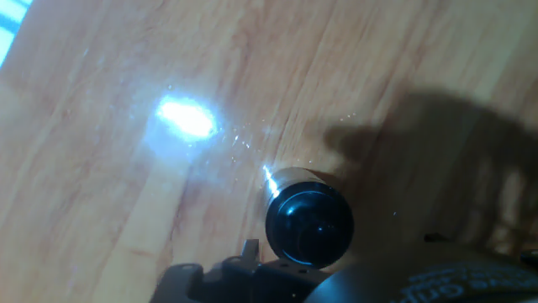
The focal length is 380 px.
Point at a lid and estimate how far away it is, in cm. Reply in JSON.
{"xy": [310, 223], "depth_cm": 23.6}
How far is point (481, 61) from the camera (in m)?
0.390
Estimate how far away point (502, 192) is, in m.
0.401
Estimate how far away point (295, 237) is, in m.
0.249
